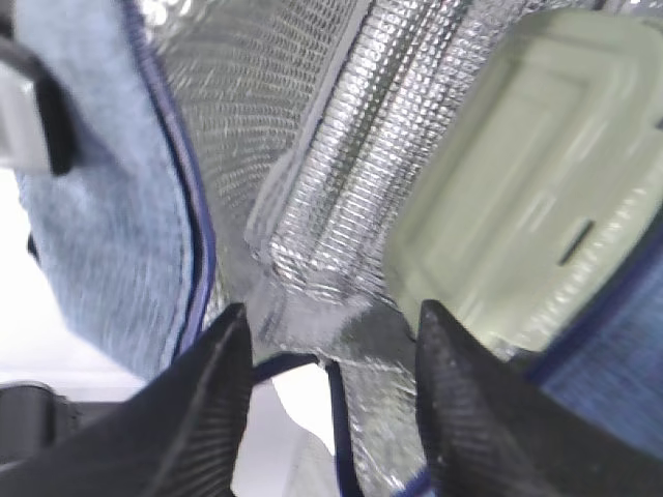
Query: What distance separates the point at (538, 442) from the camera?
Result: 0.067 metres
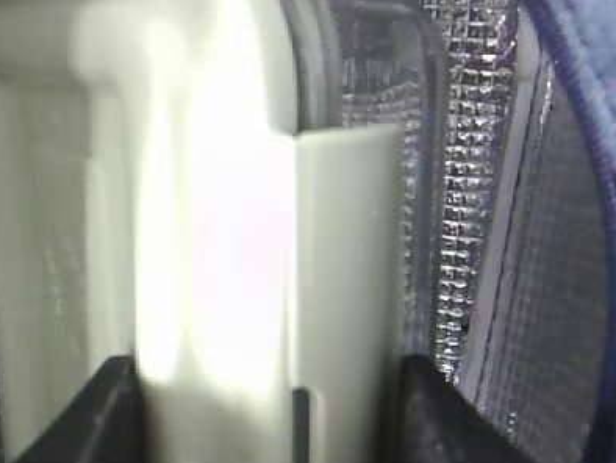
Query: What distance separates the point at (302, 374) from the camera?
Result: 0.087 metres
